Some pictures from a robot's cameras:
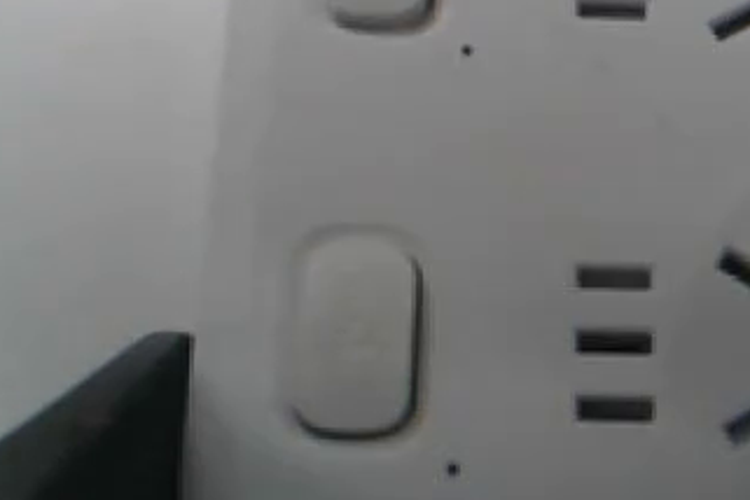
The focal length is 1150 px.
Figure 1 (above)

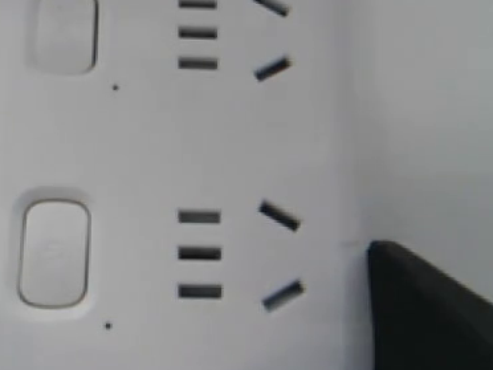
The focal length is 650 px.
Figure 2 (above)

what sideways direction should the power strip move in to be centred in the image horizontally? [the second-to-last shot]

Left

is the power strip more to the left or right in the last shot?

Left

